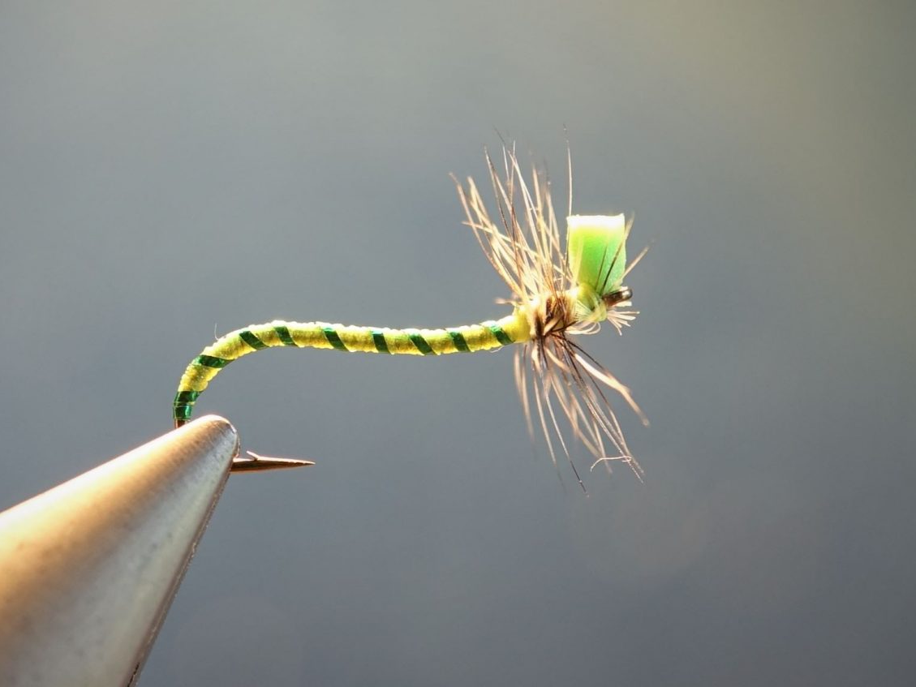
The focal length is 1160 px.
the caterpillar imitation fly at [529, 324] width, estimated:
1.0 cm.
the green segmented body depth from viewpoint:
3.6 cm.
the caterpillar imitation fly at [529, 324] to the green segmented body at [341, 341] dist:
0.6 cm.
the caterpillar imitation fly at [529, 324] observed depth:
3.6 cm.
